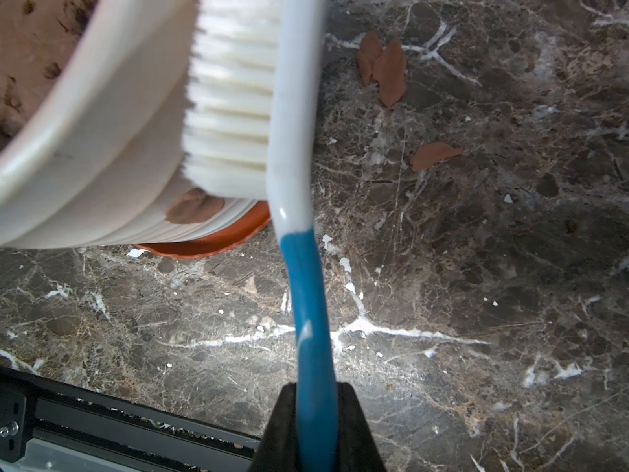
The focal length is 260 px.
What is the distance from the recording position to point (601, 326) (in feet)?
0.669

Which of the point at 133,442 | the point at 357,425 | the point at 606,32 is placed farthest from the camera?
the point at 133,442

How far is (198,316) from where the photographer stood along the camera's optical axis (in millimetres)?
245

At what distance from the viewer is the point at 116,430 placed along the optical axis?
0.253m

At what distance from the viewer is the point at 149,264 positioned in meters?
0.252

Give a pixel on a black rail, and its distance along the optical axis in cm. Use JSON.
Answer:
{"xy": [63, 421], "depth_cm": 26.0}

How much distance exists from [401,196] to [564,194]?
0.124m

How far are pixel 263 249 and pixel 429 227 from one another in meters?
0.144

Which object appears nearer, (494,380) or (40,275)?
(494,380)

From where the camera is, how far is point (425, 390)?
21.9 centimetres

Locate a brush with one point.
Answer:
[309,310]

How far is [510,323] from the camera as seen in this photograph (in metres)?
0.212

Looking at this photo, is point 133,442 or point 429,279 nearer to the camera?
point 429,279

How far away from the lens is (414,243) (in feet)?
0.729

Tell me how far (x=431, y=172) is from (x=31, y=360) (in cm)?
42.4

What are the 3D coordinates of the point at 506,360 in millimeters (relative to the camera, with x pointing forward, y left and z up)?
(212, -155, -94)

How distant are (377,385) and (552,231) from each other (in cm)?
18.2

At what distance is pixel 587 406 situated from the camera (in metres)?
0.204

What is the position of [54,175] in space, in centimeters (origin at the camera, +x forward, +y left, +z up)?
(6.1, 6.0, 1.3)
